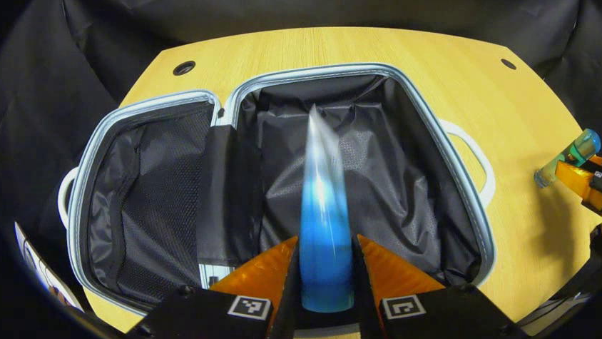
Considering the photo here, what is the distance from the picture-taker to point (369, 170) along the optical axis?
23.3 cm

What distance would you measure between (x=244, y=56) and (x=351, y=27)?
0.276m

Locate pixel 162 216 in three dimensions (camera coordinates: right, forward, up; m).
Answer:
(-0.140, 0.194, -0.057)

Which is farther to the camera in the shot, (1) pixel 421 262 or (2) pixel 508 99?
(2) pixel 508 99

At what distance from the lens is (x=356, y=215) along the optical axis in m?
0.212

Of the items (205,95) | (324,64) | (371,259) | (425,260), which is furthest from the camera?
(324,64)

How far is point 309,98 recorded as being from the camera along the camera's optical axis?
269 millimetres

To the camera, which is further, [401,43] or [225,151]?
[401,43]

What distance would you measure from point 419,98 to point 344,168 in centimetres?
12.1

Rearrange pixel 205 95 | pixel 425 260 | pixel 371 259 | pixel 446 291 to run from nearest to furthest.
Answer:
pixel 446 291
pixel 371 259
pixel 425 260
pixel 205 95

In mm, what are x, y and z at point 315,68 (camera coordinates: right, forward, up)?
(15, 246, 136)

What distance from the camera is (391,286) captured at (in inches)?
3.18

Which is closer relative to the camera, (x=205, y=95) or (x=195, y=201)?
(x=195, y=201)

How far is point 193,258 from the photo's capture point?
0.555 ft

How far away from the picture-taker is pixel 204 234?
0.156 metres

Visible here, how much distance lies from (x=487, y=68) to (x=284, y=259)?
577 millimetres

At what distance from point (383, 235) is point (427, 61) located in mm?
395

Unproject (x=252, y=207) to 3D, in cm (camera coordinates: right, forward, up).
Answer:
(-4.4, 20.2, -4.0)

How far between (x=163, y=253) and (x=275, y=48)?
0.434 meters

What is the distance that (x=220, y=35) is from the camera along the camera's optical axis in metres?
0.436

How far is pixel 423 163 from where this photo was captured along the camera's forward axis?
0.688ft

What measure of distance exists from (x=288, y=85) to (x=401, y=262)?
23.7 centimetres

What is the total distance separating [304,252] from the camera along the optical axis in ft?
0.418
